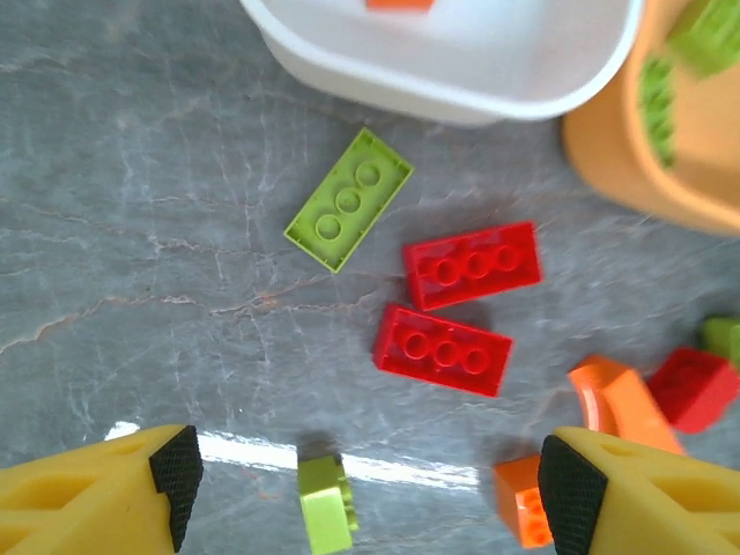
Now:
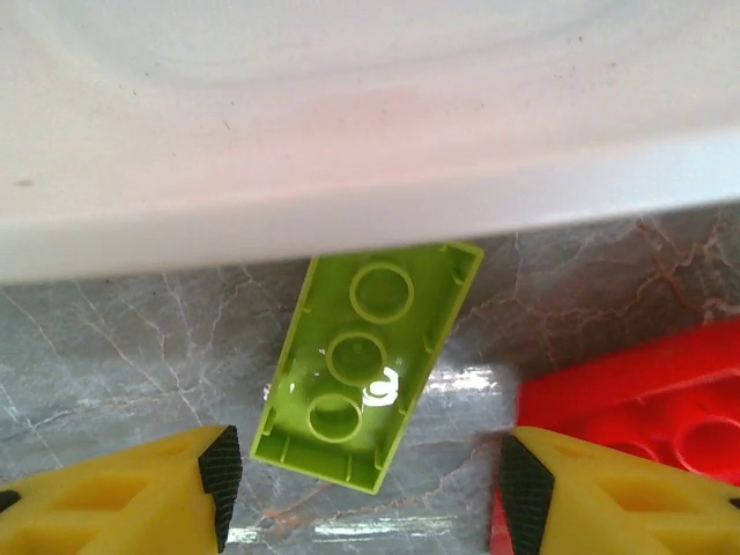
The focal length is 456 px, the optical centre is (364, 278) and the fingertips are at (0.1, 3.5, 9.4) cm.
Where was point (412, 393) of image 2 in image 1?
[366, 228]
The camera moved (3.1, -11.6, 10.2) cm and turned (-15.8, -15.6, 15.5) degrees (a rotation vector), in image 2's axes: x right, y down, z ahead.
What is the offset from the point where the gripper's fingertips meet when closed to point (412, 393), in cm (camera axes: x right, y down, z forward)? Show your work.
Same point in image 1: (366, 228)
Lens distortion: small
Corrected for the turn = (366, 228) rotated by (15.8, 15.6, -15.5) degrees = (464, 73)
Parallax in y = 73 - 393 = -320 px
Pixels from centre = 73 - 278 = -205 px
Depth = (focal length * move down - pixels from centre * move ahead) / parallax = (456 * (-11.6) - (-205) * 10.2) / (-320) = (-5289.6 - (-2091)) / (-320) = -3198.6 / (-320) = 10.0 cm
Right of the camera = (x - centre x) * depth / focal length = (412 - 364) * 10.0 / 456 = 1.1 cm
Down from the camera = (y - centre y) * depth / focal length = (393 - 278) * 10.0 / 456 = 2.5 cm
From the fingertips = (right, down, depth) - fingertips = (1.1, 2.5, 10.0) - (0.1, 3.5, 9.4) = (1.0, -1.0, 0.6) cm
Is that point where the fingertips would close? maybe
